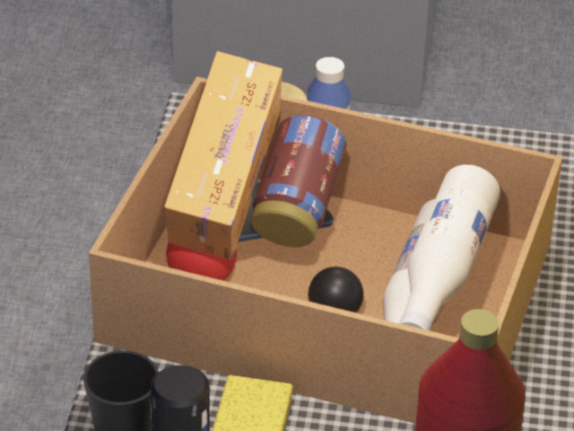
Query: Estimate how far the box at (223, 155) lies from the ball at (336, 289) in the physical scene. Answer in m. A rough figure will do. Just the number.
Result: 0.2
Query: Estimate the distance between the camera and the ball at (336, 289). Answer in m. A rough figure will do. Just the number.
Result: 2.0
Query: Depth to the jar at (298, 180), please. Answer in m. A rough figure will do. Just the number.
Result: 2.0
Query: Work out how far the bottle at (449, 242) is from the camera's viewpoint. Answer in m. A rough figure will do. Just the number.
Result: 2.0
